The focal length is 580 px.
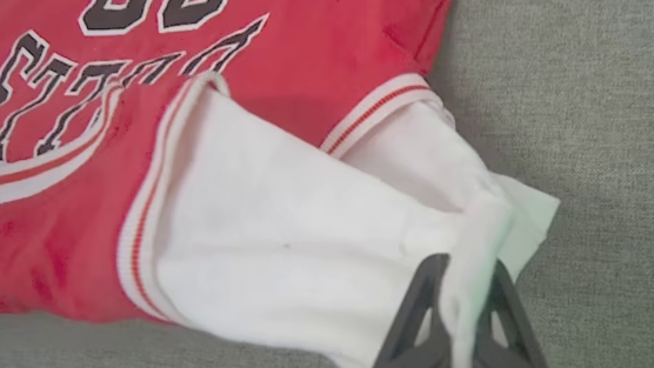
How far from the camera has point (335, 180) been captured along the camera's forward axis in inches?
5.61

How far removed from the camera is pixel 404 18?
8.60 inches

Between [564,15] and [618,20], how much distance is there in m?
0.020

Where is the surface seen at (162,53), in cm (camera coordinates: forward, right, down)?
(28.1, -7.2, -5.9)

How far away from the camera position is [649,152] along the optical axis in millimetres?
172

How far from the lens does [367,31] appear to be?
0.716 feet

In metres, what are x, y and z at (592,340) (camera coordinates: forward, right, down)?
(0.165, 0.079, 0.048)

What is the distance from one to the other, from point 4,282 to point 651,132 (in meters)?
0.255

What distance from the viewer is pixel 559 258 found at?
0.177m

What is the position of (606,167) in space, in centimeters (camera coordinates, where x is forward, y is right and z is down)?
(17.8, 9.1, -0.5)

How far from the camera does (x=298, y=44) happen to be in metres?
0.237

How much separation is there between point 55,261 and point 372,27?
5.93 inches

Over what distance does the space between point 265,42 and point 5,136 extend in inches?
5.55

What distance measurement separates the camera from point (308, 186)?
0.483 ft

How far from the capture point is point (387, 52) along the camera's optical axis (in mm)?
208

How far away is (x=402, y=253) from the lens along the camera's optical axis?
5.14 inches

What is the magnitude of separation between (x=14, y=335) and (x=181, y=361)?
9.4 cm
